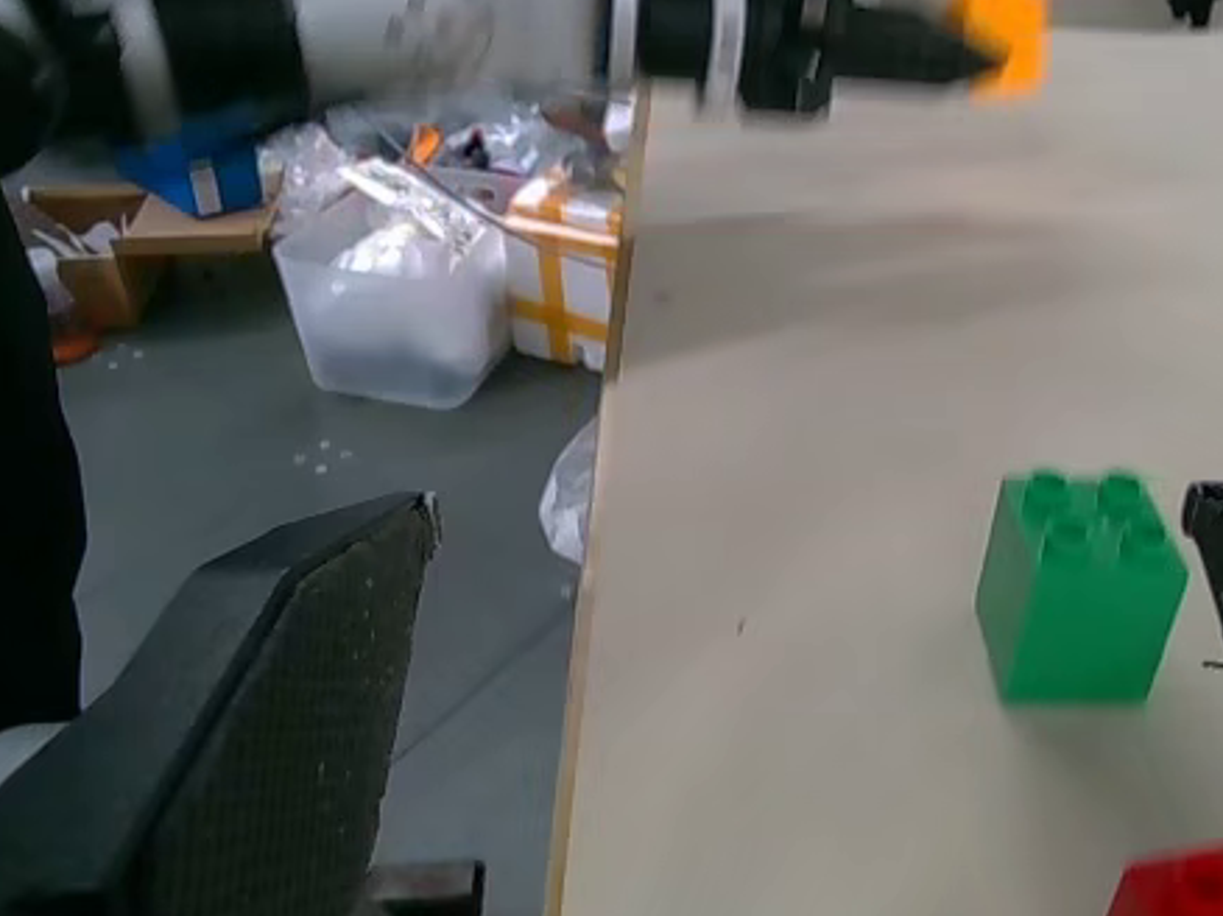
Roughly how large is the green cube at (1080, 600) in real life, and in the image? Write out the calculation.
True span ≈ 4.7 cm
Edges: (1080, 481), (1080, 699)
Apparent span = 699 - 481 = 218 px
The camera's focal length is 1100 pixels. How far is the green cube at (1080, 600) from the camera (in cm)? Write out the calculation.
Depth = focal length * true span / apparent span = 1100 * 4.7 / 218 = 23.7 cm
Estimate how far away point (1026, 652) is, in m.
0.232
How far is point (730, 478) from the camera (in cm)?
30.7
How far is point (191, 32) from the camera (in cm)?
33.1
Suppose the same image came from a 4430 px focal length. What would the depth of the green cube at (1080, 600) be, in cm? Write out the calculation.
Depth = focal length * true span / apparent span = 4430 * 4.7 / 218 = 95.5 cm
